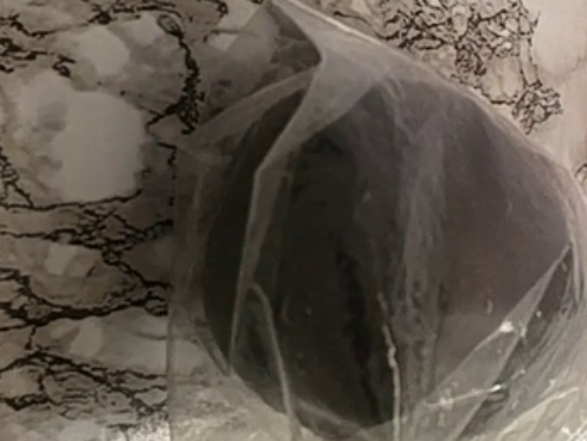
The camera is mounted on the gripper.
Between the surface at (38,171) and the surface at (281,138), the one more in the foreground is the surface at (38,171).
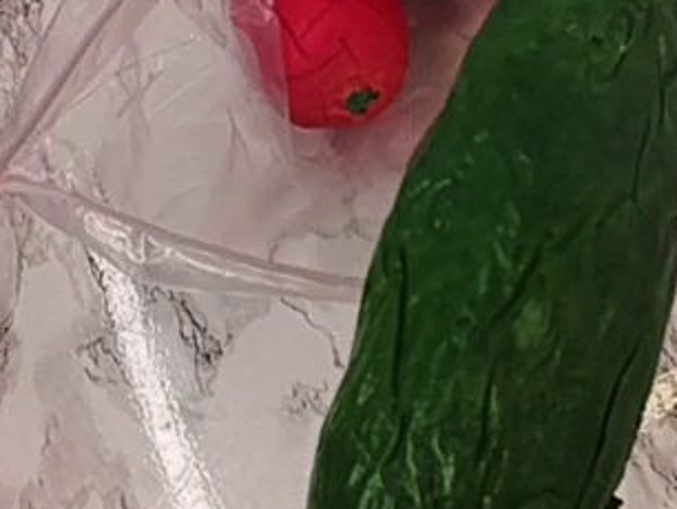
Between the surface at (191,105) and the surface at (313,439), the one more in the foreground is the surface at (313,439).
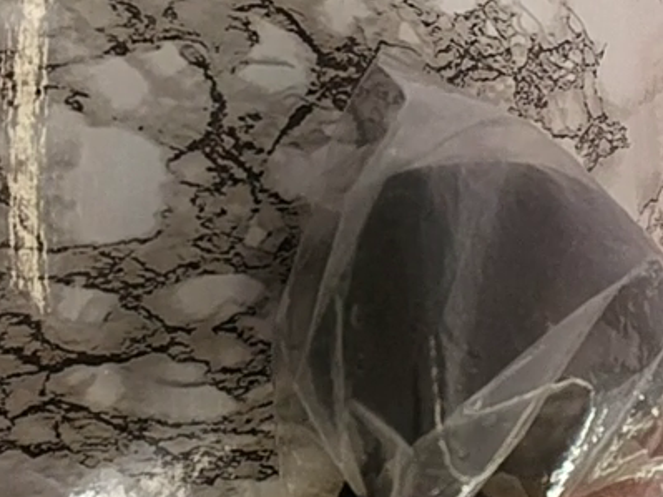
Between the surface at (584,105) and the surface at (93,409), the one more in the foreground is the surface at (93,409).
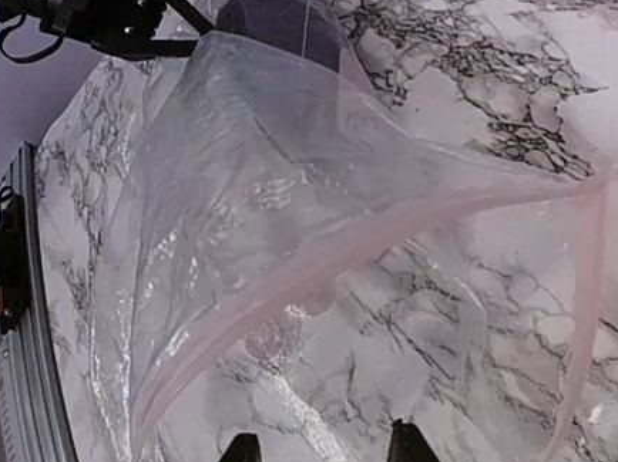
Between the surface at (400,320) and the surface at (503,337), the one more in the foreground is the surface at (503,337).
